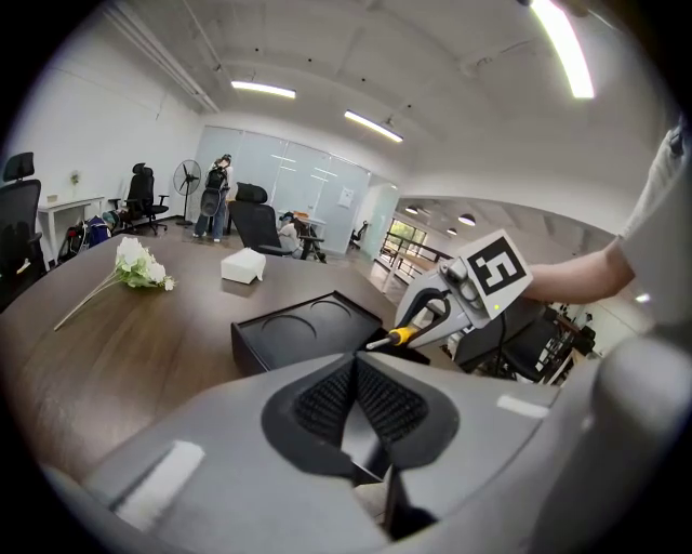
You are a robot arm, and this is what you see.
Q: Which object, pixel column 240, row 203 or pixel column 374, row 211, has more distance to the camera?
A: Pixel column 374, row 211.
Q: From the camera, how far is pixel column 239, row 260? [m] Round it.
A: Maybe 0.4 m.
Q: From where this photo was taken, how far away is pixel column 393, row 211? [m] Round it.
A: Its depth is about 4.2 m.
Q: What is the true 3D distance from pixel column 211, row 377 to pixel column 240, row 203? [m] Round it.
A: The distance is about 1.3 m.
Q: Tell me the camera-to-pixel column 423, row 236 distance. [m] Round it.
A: 4.8 m, roughly.
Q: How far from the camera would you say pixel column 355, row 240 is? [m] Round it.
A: The depth is 5.2 m.
